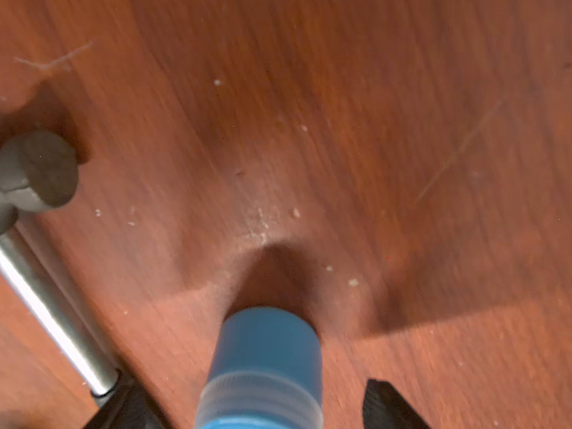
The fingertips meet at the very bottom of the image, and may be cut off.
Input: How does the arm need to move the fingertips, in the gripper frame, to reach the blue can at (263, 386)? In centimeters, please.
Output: right by 0.1cm / up by 1.5cm / back by 0.7cm
